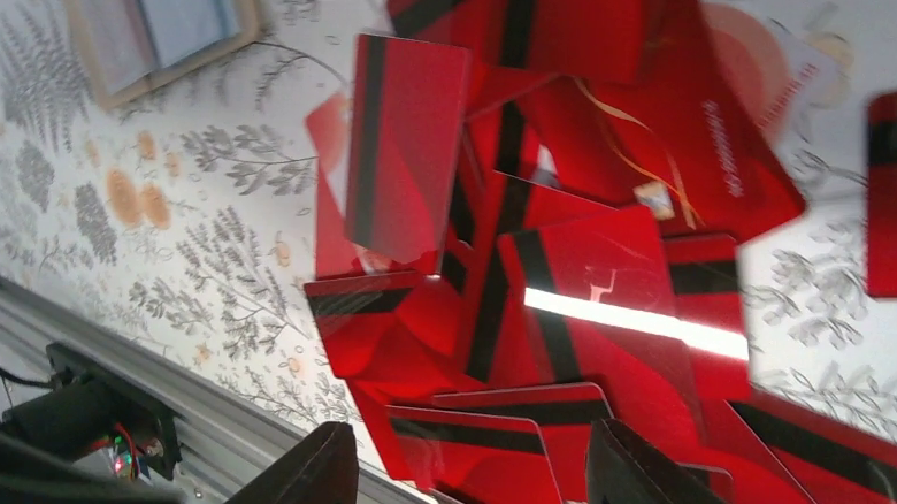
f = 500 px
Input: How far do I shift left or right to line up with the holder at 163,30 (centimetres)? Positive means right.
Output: -16
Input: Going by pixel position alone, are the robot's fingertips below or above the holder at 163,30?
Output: below
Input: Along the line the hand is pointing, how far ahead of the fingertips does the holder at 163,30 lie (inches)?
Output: 8
